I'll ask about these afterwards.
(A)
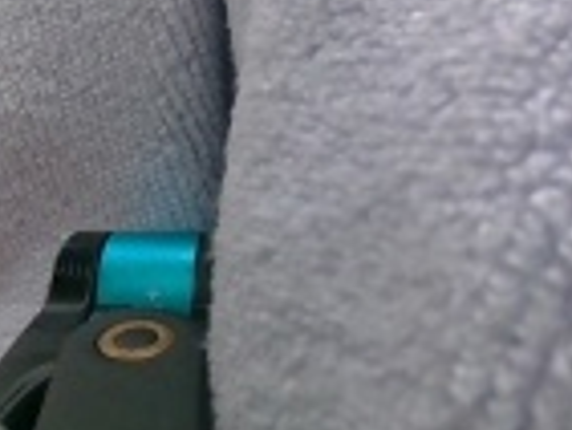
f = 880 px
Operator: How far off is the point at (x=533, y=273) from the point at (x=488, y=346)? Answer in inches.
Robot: approx. 0.2 inches
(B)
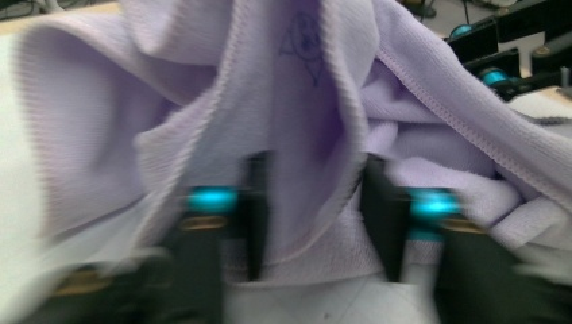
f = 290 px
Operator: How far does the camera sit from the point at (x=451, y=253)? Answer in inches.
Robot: approx. 2.5 inches
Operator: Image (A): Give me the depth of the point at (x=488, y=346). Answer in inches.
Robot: approx. 2.4 inches
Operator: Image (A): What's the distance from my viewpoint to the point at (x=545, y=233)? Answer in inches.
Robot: approx. 2.4 inches
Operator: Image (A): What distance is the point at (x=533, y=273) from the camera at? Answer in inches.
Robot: approx. 2.4 inches
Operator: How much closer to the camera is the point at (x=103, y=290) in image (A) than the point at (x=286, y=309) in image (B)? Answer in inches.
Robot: 1.1 inches
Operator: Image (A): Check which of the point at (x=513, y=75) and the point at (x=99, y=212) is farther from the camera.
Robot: the point at (x=99, y=212)
